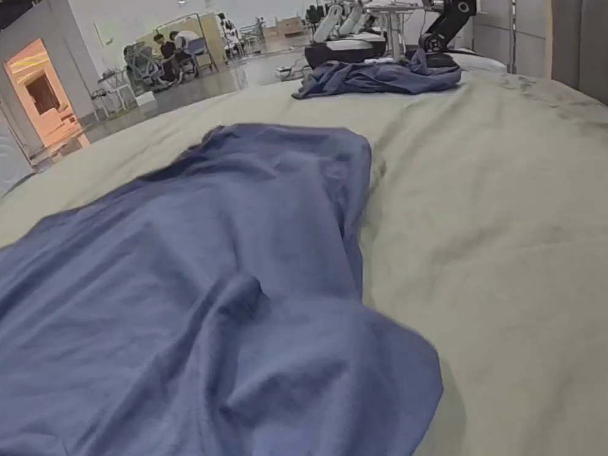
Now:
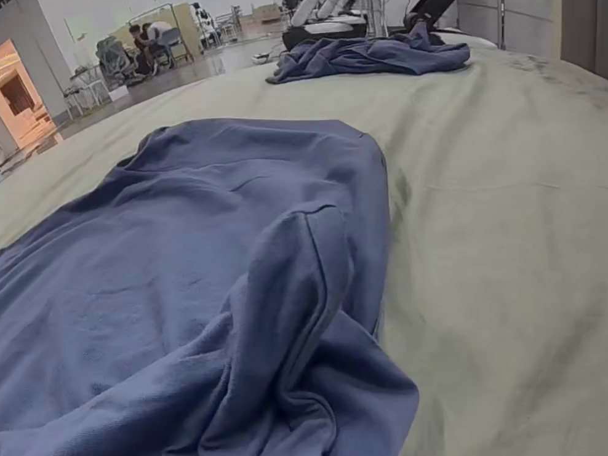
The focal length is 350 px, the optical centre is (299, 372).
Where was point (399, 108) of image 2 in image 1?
[391, 120]
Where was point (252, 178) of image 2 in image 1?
[287, 159]
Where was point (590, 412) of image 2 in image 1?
[482, 265]
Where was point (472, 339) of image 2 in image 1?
[411, 234]
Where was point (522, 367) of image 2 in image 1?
[439, 245]
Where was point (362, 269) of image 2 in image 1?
[350, 201]
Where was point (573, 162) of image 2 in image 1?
[514, 153]
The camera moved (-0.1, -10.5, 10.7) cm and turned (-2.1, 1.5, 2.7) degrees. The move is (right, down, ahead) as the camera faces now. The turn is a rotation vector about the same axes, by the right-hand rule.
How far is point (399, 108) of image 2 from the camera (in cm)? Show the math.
Same point in image 1: (391, 120)
Lens distortion: too large to triangulate
Depth by eye: about 29.5 cm
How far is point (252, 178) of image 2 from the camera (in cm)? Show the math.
Same point in image 1: (287, 159)
Lens distortion: too large to triangulate
Depth by eye: about 20.7 cm
